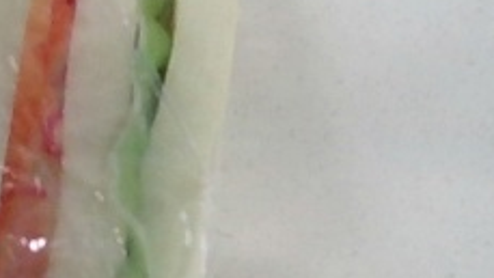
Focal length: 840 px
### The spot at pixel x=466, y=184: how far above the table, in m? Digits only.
0.000

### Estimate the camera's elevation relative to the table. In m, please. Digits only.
0.188

